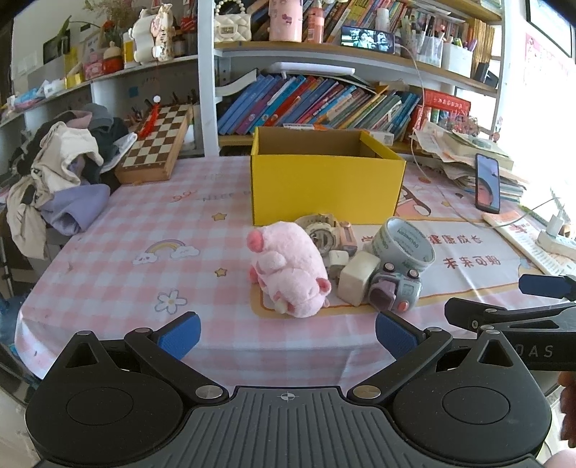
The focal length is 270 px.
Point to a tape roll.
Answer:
(403,244)

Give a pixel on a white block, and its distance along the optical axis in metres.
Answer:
[356,279], 0.280 metres

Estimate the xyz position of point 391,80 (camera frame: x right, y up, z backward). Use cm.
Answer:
(36.3, 59.5, -76.9)

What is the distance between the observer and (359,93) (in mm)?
702

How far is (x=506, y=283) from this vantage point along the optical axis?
32.7 cm

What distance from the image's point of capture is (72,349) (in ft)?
0.22

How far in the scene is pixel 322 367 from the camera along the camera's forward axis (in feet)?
0.89

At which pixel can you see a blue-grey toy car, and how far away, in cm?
(396,292), 27.4 cm

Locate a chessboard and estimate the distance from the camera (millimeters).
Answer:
[157, 144], 579 millimeters

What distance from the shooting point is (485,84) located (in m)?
0.58

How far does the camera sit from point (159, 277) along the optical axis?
0.32 meters

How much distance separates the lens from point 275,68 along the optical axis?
1.917ft

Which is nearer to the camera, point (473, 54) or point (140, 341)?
point (140, 341)

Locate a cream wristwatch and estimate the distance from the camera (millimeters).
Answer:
(320, 228), 346 millimeters

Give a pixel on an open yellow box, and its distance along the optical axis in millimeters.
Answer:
(326, 189), 394 millimeters

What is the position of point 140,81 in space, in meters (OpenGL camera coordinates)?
(-0.573, 0.644, -0.775)

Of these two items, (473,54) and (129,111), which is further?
(129,111)

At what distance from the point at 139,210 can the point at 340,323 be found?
0.42m

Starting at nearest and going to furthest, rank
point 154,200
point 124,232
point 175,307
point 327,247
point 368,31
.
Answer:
point 175,307
point 327,247
point 124,232
point 154,200
point 368,31

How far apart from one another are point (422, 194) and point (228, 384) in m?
0.56

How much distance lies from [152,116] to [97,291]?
0.55 metres

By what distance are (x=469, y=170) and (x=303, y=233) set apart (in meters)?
0.58

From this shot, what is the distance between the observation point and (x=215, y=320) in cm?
27.6
